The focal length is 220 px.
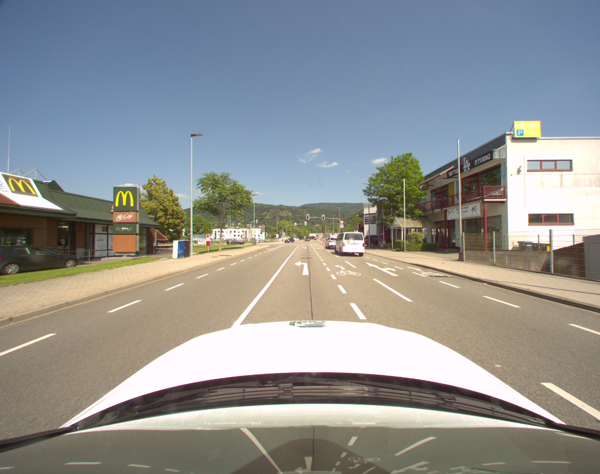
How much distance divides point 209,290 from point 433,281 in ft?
24.2

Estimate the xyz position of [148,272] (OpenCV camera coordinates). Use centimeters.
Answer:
(-646, 153, 934)

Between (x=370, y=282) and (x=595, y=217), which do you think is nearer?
(x=370, y=282)

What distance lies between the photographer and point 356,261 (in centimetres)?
1388

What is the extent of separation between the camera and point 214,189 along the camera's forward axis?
24.0 m

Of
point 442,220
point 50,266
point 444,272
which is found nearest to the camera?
point 444,272

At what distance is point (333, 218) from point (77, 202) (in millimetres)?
36605

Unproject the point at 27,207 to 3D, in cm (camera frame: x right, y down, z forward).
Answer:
(-1465, -146, 1187)

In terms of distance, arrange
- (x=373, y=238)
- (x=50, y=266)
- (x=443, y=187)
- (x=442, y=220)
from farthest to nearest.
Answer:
(x=373, y=238)
(x=443, y=187)
(x=442, y=220)
(x=50, y=266)

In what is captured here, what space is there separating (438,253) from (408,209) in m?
6.70

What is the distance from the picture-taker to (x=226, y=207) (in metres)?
24.9

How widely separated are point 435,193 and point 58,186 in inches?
1406

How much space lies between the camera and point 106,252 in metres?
18.9

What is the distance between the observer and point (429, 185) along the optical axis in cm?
2711

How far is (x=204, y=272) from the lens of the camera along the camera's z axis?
396 inches

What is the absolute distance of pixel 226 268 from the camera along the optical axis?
1124cm

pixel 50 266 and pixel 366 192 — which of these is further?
pixel 366 192

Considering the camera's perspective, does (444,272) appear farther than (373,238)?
No

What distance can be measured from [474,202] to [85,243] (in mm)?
31696

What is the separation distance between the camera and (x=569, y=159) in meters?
16.7

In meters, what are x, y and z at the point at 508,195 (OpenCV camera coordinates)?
(15.17, -2.92, 16.69)

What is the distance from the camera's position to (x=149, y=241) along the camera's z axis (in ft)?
86.2

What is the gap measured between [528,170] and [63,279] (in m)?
27.2
